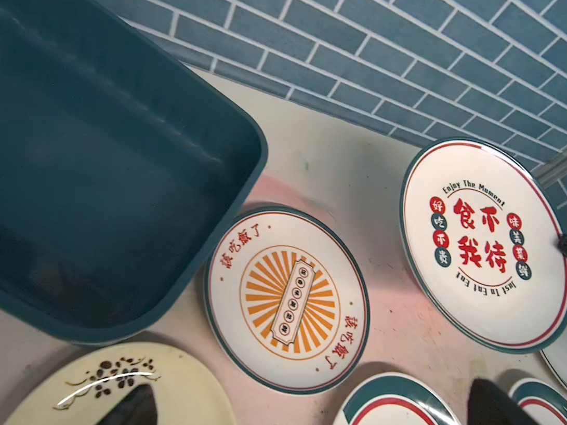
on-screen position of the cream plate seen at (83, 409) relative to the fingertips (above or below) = Below.
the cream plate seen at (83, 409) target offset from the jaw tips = Left 153 millimeters / down 140 millimeters / forward 92 millimeters.
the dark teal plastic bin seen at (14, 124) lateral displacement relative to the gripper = Left 261 millimeters.
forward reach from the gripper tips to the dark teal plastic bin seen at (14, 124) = 247 millimeters.
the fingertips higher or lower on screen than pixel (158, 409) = Higher.
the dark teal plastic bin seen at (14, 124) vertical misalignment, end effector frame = Up 1 millimeter.
